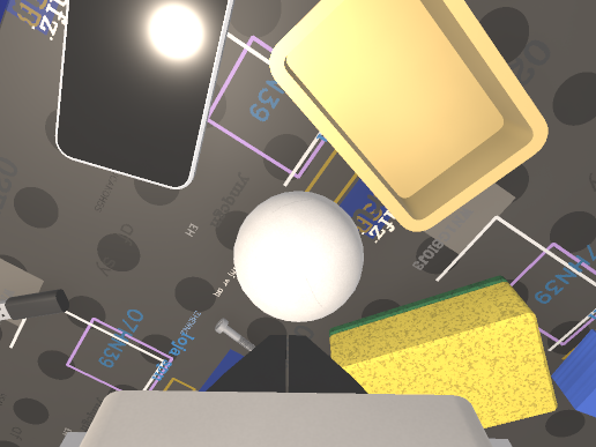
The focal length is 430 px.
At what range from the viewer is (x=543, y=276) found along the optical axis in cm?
26.3

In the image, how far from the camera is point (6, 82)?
0.22m

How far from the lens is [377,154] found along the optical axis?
0.755ft

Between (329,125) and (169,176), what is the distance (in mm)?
95

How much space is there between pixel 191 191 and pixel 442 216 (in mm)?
137

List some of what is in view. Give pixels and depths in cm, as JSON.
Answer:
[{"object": "tray", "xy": [409, 86], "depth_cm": 21.6}, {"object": "ball", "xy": [298, 256], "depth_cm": 18.8}, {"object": "bolt", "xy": [232, 334], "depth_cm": 27.6}, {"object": "plug", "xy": [31, 305], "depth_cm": 26.6}, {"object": "sponge", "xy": [454, 351], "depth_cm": 23.7}, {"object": "phone", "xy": [144, 51], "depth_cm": 20.5}]

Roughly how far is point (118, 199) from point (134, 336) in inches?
3.92

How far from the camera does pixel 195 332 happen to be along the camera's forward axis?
0.28 m

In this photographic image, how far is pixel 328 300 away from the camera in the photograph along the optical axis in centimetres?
19.8

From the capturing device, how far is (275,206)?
203 mm

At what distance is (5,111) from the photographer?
226mm

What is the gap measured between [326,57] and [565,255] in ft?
0.60

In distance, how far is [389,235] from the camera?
0.25m

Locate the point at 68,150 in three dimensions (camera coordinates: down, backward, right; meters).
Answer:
(-0.039, -0.226, -0.124)

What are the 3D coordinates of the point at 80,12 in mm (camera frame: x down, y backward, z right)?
(-101, -198, -104)
